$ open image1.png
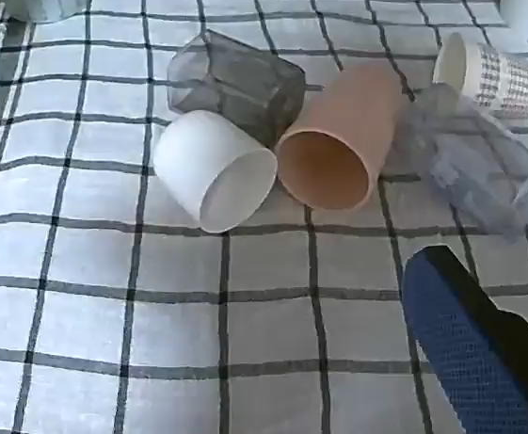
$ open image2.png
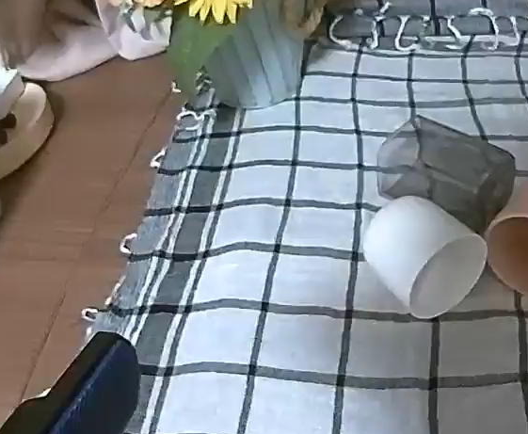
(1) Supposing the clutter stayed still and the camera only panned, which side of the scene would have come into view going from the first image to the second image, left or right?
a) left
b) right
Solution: a)
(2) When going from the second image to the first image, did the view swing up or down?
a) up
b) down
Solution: b)
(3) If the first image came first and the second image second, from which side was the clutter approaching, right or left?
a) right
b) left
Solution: b)
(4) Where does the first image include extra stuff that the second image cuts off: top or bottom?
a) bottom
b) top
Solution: a)
